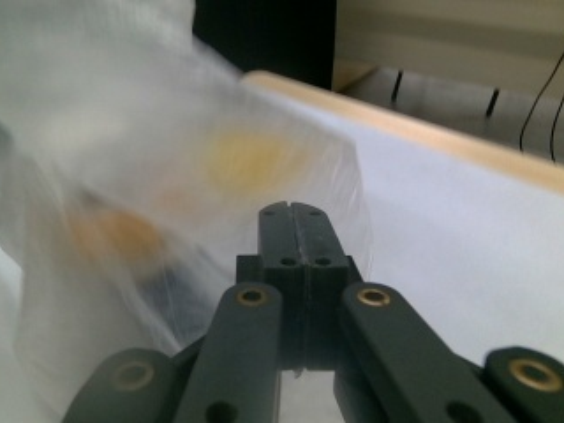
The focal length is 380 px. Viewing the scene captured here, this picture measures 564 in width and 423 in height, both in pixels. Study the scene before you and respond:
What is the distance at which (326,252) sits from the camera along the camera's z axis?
8.7 cm

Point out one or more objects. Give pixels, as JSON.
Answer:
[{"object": "blurred bag", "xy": [101, 133]}]

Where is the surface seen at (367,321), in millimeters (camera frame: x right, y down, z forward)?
(14, 18, 65)

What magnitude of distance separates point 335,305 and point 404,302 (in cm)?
1.6

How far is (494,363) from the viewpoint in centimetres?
5.8

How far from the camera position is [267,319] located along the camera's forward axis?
0.212 ft

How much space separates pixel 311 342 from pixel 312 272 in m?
0.015

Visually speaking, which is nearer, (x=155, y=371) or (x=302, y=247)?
(x=155, y=371)

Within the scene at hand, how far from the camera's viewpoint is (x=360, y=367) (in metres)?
0.067

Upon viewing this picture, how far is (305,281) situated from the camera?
0.082 metres

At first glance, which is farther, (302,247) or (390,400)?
(302,247)

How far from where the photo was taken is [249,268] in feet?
0.291

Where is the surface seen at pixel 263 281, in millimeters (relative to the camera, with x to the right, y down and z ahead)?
(-4, 15, 82)

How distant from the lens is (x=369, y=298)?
7.3cm

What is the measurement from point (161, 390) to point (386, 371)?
31mm

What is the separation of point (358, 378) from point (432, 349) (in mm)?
15

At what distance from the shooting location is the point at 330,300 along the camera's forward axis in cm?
8.1
